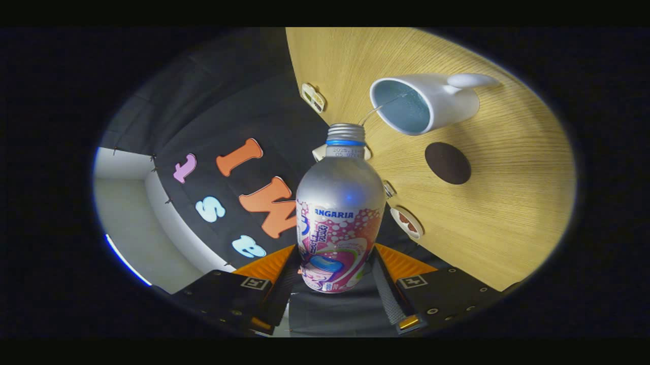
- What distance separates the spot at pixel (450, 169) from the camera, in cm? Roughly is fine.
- 19 centimeters
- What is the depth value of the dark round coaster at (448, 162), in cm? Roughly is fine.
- 18 centimeters
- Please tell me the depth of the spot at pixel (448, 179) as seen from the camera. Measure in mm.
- 204 millimeters
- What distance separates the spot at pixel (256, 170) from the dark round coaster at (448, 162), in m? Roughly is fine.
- 0.79 meters
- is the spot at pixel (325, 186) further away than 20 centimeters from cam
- no
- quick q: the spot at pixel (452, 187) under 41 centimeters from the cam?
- yes
